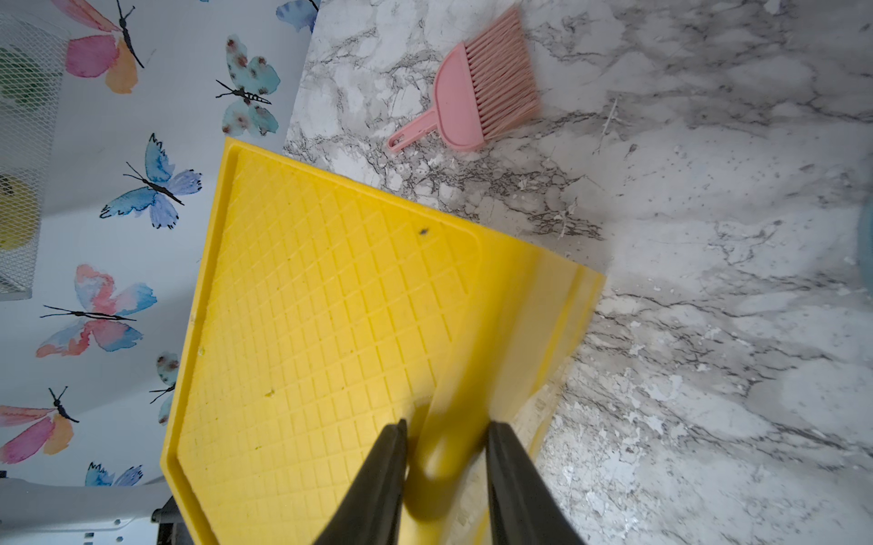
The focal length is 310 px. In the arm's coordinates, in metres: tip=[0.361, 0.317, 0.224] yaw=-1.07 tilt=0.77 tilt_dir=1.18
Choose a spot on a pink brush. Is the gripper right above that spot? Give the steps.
Pink brush: pixel (477, 94)
Spot straight below the gripper: (440, 444)
Error right in the picture: about -0.079 m (as if seen from straight overhead; perspective puts the point's pixel right of the landing spot)
Error up in the picture: about 0.255 m
Picture right, in the arm's axes = (cos(yaw), sin(yaw)) = (cos(-1.07), sin(-1.07)) = (0.480, -0.877)
Picture up, in the arm's axes = (-sin(yaw), cos(yaw)) = (0.877, 0.480)
Move = error right * picture right + error up * picture up = -0.079 * (0.480, -0.877) + 0.255 * (0.877, 0.480) = (0.186, 0.192) m
Target = tip + move = (0.361, 0.317) + (0.186, 0.192) = (0.547, 0.509) m
Distance to move = sqrt(0.186^2 + 0.192^2) = 0.267 m
Lined up (within 0.02 m)? 0.267 >= 0.02, so no
